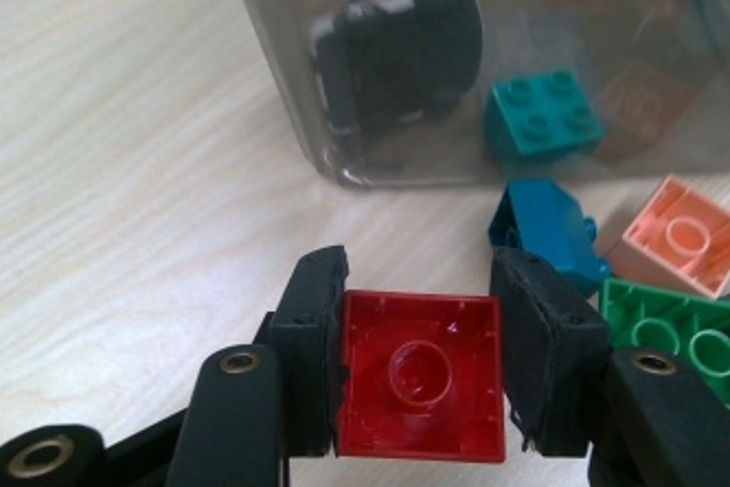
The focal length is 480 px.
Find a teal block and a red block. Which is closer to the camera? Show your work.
Teal block: pixel (542, 110), depth ≈ 13.6 cm
Red block: pixel (419, 376), depth ≈ 9.4 cm
Compare the depths: 9.4 < 13.6
Closer to the camera: red block
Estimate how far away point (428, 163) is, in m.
0.161
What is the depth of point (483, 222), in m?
0.179
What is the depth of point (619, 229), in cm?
17.6
